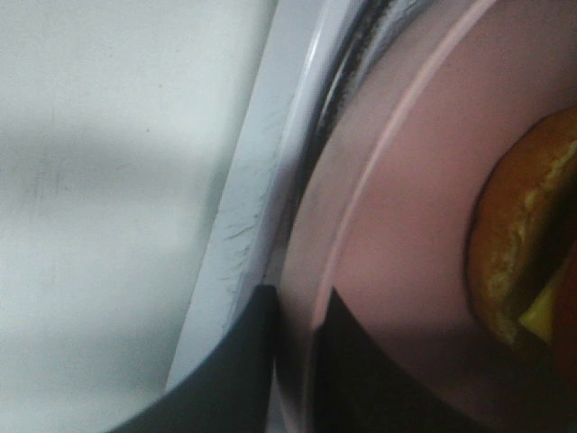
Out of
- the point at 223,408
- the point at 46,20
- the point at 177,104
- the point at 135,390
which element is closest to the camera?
the point at 223,408

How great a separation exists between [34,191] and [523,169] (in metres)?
0.158

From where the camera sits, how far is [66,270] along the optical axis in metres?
0.159

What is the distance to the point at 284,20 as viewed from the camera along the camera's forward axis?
14.3cm

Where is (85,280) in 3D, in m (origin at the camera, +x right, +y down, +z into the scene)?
(-0.073, 0.029, 0.164)

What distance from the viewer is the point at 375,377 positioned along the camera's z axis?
0.075 m

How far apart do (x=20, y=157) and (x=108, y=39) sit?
46 mm

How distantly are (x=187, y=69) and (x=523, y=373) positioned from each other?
165 mm

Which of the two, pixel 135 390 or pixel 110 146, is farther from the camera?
pixel 135 390

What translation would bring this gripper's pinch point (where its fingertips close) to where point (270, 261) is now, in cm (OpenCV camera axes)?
(-0.6, -1.2, 2.4)

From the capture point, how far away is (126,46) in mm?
149

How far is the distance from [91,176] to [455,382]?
0.146 metres

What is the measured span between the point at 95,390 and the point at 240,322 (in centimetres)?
11.7

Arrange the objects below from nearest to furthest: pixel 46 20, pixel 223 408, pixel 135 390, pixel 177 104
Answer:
pixel 223 408
pixel 46 20
pixel 177 104
pixel 135 390

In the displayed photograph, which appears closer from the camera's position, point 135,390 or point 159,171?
point 159,171

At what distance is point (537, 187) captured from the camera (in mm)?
142

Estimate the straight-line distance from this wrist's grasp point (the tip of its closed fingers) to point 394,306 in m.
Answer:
0.040

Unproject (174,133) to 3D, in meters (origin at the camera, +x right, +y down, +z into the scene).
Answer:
(-0.042, -0.024, 0.165)

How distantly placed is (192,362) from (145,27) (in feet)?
0.373

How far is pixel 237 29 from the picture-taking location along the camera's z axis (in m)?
0.166

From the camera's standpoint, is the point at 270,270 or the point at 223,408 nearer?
the point at 223,408

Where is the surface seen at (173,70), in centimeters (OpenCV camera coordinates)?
(-4.0, -4.5, 15.9)

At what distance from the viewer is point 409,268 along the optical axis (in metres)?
0.143

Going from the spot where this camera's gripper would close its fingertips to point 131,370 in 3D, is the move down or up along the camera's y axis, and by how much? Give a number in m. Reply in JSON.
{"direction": "down", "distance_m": 0.038}

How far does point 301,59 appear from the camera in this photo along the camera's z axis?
5.22 inches

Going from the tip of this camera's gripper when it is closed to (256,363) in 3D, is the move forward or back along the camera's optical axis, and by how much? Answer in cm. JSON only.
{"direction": "back", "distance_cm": 3.9}

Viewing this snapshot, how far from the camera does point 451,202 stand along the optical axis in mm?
147
